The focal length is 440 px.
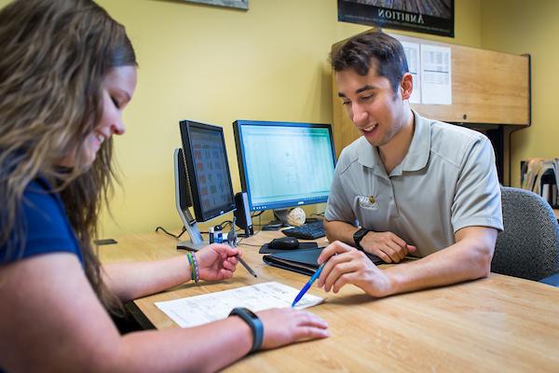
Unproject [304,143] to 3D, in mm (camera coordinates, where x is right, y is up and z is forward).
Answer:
(120, 211, 2164)

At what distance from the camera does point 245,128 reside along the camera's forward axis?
194cm

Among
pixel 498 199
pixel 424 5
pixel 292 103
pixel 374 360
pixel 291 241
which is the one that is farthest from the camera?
pixel 424 5

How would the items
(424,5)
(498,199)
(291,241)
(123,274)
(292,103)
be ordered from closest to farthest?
(123,274), (498,199), (291,241), (292,103), (424,5)

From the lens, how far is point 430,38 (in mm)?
2941

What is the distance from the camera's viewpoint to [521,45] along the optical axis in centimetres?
304

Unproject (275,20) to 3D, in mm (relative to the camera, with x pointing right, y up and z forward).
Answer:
(-22, 862, 2301)

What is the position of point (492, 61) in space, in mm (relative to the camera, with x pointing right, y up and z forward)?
(1329, 782, 2770)

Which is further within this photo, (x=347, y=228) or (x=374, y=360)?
(x=347, y=228)

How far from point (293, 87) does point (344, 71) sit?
995 millimetres

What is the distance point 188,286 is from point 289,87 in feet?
5.02

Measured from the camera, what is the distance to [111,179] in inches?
36.2

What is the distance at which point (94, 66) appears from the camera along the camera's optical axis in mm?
623

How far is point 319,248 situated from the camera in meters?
1.42

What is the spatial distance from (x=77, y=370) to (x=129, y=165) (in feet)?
5.16

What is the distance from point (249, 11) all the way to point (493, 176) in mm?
1490

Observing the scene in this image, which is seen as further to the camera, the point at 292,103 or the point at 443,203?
the point at 292,103

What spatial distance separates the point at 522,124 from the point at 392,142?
1.98m

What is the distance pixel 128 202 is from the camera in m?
1.99

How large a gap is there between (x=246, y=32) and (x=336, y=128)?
70 cm

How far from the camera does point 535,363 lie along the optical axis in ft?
2.09

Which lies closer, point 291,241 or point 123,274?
point 123,274

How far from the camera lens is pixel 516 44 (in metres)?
3.07
